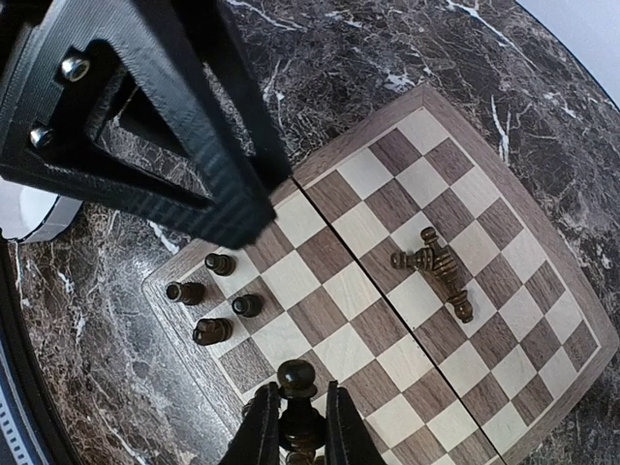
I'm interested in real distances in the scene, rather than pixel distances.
The distance of pixel (129, 308) from pixel (90, 213) is about 4.2 inches.
The estimated distance from pixel (421, 249) to pixel (563, 106) is 9.9 inches.
The camera depth at pixel (39, 217) is 11.1 inches.
The extra depth of pixel (129, 308) over pixel (421, 249) is 1.9 inches.
The distance separating pixel (48, 429) and pixel (545, 361) is roughly 18.2 inches.
Pixel (563, 106) appears at a camera distance of 10.1 inches.
In the comparison between pixel (545, 361) and pixel (48, 429), the closer to the camera is pixel (545, 361).
The camera is separated from pixel (90, 213) by 11.2 inches.
